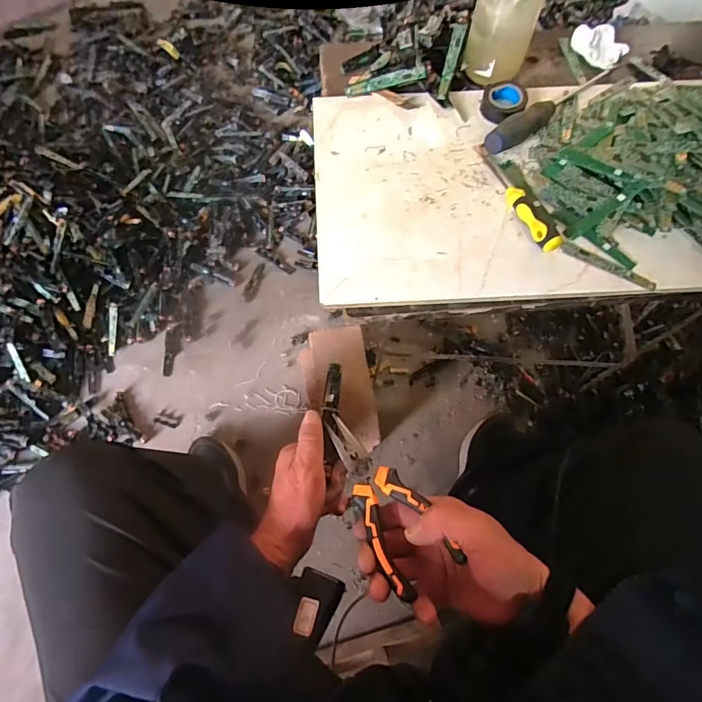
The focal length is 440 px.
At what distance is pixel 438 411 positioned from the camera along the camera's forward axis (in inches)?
33.39

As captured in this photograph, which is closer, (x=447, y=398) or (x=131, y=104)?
(x=447, y=398)

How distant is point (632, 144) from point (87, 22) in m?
1.347

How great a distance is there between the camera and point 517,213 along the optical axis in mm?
477

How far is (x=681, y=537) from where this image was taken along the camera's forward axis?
0.342 metres

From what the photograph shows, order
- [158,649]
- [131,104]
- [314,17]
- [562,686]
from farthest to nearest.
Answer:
[314,17]
[131,104]
[562,686]
[158,649]

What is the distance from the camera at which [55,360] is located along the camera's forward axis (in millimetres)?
827

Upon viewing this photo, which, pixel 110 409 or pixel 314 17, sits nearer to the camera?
pixel 110 409

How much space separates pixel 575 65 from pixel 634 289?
32.7cm

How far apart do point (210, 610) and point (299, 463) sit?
0.123m

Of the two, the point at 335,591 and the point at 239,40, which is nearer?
the point at 335,591

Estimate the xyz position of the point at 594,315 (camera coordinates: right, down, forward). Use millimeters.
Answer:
(463, -66, 863)

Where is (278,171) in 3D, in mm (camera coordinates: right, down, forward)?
(-166, -405, 1016)

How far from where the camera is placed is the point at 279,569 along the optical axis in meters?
0.332

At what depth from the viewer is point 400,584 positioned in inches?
12.68

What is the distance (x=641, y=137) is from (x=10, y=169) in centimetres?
102.7

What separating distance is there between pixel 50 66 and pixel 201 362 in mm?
885

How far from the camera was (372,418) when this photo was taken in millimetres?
753

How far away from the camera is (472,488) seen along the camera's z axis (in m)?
0.686

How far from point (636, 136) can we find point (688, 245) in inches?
4.98

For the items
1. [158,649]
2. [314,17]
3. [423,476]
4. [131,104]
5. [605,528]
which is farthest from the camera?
[314,17]

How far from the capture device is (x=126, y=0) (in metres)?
1.230

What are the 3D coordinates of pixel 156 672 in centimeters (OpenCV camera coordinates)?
(-11.7, 19.3, 25.5)
